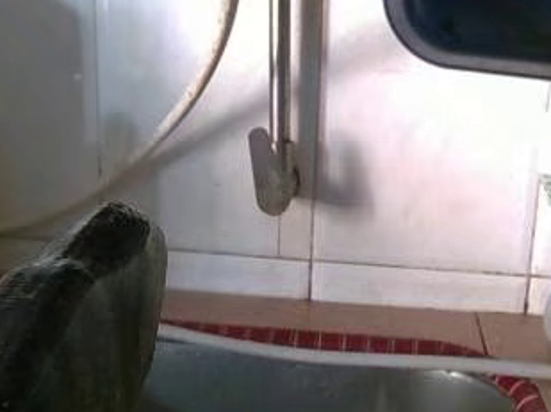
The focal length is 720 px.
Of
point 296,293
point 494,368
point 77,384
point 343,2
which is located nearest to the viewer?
point 77,384

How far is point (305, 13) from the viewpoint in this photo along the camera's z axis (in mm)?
598

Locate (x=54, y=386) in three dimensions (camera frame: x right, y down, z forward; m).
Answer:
(-0.020, 0.016, 0.068)

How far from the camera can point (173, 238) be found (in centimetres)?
66.1

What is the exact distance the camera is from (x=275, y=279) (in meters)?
0.658

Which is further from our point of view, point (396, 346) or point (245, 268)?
point (245, 268)

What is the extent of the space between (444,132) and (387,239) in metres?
0.108

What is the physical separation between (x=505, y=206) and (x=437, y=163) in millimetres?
71

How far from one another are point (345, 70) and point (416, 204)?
133mm

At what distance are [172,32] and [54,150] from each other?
15.2cm

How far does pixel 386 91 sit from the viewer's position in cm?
60.6

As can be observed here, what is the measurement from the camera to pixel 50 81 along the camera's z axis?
64.9cm

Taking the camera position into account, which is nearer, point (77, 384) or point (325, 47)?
point (77, 384)

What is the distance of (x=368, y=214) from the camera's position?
24.88 inches

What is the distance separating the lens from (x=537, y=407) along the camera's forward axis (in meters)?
0.487

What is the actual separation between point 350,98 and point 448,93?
8.4 cm

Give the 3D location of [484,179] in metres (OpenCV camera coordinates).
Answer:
(0.183, -0.024, 0.611)

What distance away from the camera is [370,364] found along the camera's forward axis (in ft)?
1.832

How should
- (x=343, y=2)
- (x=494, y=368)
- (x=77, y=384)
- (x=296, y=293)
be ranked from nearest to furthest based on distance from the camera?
(x=77, y=384) → (x=494, y=368) → (x=343, y=2) → (x=296, y=293)

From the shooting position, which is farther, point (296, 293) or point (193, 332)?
point (296, 293)

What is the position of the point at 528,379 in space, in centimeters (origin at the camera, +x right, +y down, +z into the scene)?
(18.9, 12.9, 52.1)

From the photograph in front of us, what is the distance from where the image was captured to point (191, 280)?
26.34 inches

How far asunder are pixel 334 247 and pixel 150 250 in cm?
55.2
